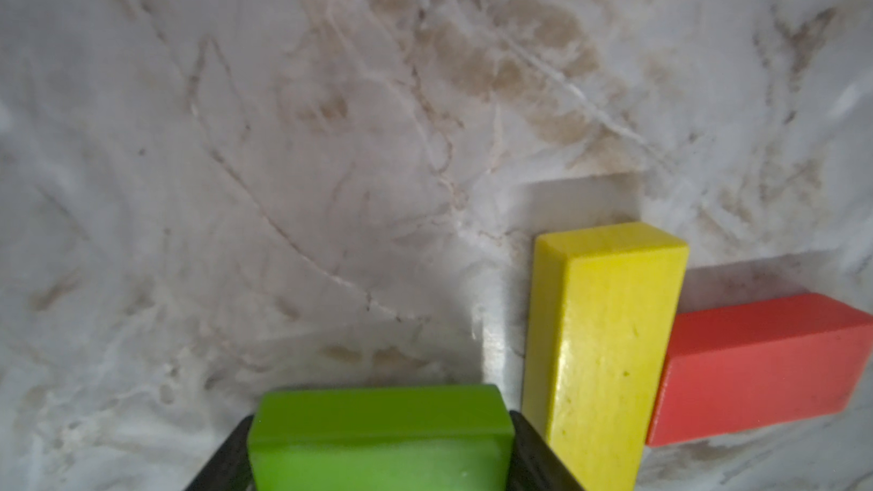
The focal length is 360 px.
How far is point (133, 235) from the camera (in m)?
0.08
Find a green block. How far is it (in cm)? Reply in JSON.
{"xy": [356, 454], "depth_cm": 8.0}
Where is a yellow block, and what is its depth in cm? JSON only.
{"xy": [610, 271], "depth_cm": 7.7}
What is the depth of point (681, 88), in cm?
8.0
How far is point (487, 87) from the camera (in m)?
0.07
